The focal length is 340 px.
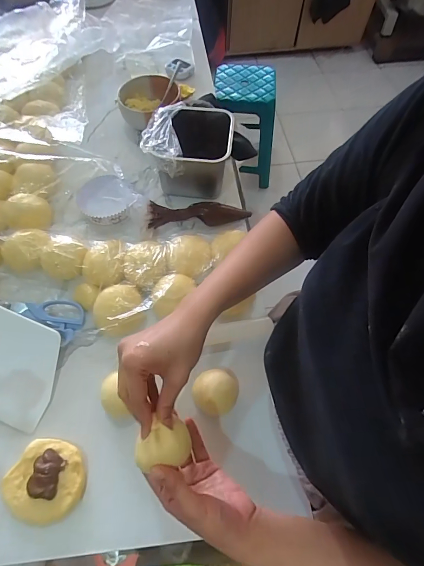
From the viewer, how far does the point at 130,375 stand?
0.312m

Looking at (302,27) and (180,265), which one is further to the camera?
(302,27)

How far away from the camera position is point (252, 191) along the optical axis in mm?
1622

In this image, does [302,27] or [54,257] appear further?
[302,27]

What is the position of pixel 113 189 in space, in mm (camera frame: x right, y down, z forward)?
(-167, -160, 557)

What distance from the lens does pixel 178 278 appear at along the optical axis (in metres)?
0.501

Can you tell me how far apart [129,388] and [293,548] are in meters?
0.206

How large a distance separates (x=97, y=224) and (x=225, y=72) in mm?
1148

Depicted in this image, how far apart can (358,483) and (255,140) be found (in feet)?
5.492

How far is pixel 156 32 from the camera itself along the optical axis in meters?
0.864

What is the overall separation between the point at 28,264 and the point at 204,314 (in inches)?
13.30

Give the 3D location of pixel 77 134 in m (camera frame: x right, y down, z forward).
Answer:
(-0.239, -0.263, 0.568)

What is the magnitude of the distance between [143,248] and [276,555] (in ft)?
1.273

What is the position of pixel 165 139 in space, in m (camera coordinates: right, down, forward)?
(-0.077, -0.240, 0.540)

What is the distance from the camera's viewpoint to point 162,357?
1.036 ft

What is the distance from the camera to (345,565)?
0.327m

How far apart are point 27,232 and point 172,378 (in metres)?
0.376

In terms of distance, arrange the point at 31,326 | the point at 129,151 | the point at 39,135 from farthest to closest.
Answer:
the point at 129,151
the point at 39,135
the point at 31,326

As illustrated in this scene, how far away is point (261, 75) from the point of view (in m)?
1.362

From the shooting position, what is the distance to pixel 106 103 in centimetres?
78.1

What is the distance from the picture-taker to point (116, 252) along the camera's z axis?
20.46 inches

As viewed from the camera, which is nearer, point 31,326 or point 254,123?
point 31,326

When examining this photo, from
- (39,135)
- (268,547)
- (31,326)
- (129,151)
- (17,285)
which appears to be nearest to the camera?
(268,547)
